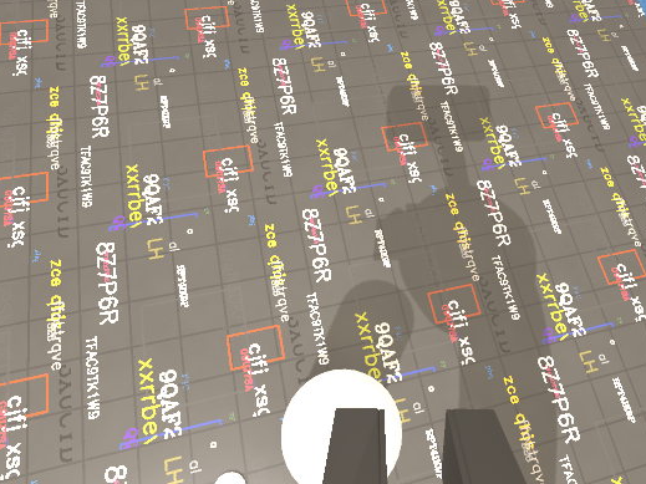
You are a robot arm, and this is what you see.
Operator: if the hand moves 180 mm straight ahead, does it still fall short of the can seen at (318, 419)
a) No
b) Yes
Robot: a) No
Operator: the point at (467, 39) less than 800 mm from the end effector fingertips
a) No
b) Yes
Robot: b) Yes
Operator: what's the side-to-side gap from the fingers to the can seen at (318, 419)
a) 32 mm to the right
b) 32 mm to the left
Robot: b) 32 mm to the left
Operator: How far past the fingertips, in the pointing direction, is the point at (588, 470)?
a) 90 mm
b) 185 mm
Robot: b) 185 mm
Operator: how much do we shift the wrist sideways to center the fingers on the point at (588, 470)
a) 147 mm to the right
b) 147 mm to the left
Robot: a) 147 mm to the right
